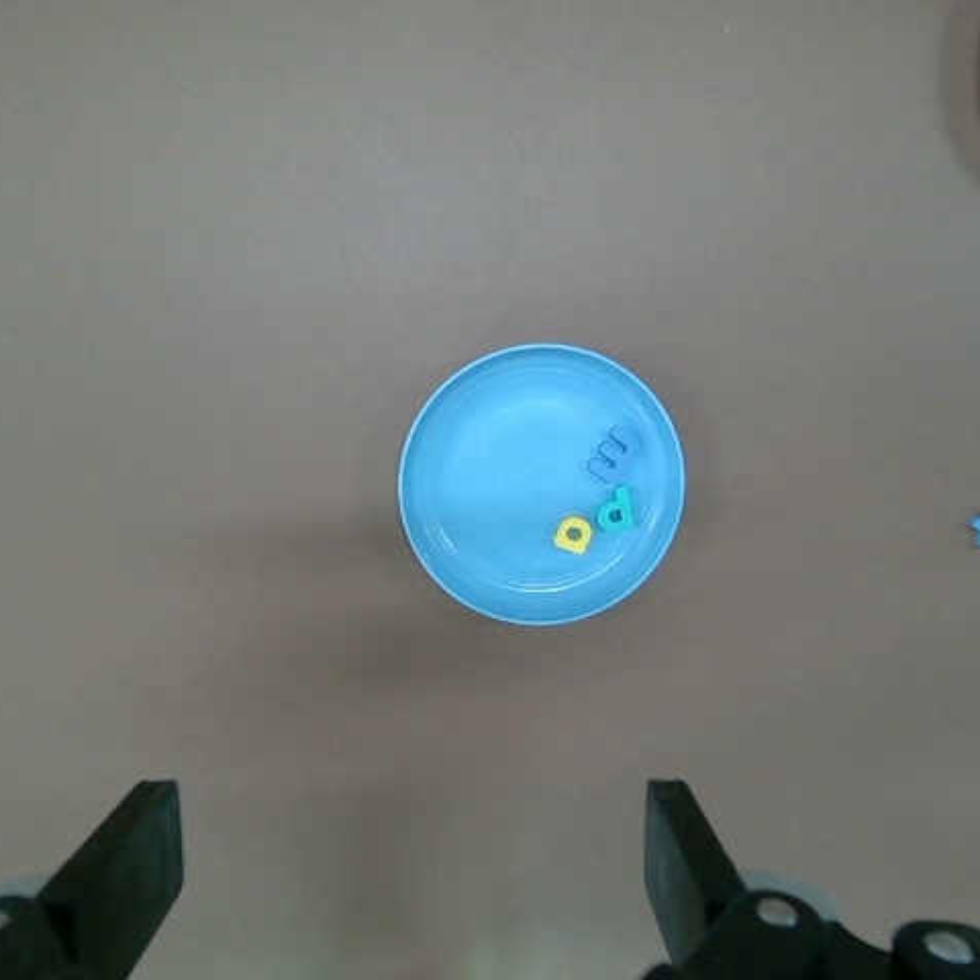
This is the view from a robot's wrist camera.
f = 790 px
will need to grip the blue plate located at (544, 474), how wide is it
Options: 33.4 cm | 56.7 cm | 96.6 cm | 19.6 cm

19.6 cm

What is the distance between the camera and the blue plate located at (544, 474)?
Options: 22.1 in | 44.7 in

22.1 in

